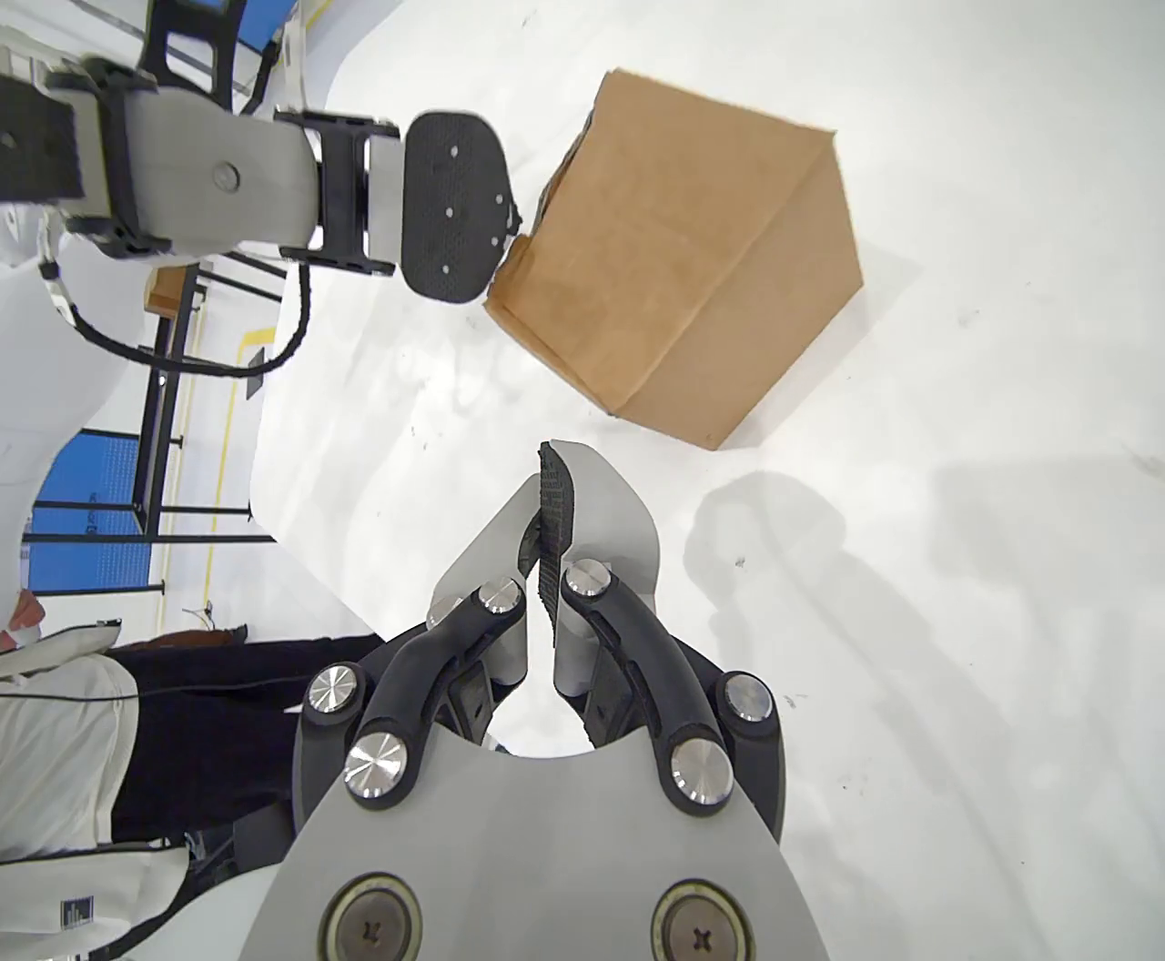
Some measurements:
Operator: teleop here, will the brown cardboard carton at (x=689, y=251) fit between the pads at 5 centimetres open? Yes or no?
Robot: no
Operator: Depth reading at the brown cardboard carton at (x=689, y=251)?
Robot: 11.6 centimetres
